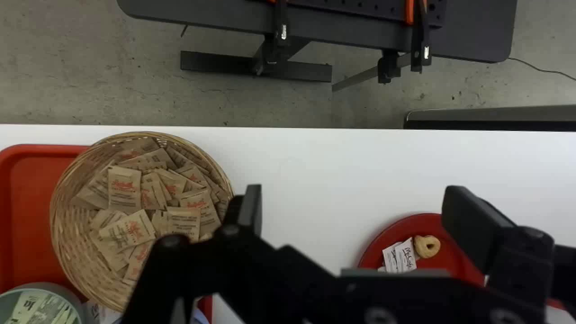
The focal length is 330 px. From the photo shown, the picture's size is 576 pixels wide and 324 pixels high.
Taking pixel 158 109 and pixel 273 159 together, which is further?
pixel 158 109

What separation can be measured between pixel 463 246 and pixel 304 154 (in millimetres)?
384

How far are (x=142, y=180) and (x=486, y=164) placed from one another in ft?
1.88

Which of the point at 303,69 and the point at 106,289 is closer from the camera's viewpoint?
the point at 106,289

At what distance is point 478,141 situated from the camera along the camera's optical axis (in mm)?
590

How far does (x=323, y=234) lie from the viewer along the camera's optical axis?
0.54 m

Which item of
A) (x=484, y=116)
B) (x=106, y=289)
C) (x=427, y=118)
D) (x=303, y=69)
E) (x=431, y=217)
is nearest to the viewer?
(x=106, y=289)

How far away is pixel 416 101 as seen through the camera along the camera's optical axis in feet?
5.72

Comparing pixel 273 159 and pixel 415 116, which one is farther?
pixel 415 116

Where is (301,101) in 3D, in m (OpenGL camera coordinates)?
(0.062, 0.278, -1.496)

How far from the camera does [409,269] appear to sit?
1.854 feet

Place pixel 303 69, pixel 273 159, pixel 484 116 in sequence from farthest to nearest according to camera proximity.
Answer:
pixel 303 69
pixel 484 116
pixel 273 159

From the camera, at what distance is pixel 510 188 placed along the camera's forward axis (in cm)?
61.5

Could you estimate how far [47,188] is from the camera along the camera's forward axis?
1.454 ft

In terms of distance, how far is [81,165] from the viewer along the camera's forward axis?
1.311ft

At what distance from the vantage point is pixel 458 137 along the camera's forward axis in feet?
1.90

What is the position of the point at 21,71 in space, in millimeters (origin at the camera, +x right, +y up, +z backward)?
(-975, 337, -1212)

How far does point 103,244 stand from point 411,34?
53.6 centimetres

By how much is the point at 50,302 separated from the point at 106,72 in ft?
3.56

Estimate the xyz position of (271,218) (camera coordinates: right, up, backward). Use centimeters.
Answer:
(-2.6, -8.7, -51.9)

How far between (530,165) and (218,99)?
44.12 inches

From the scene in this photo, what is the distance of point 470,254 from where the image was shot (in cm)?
13.8

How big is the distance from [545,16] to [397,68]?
197.6 centimetres
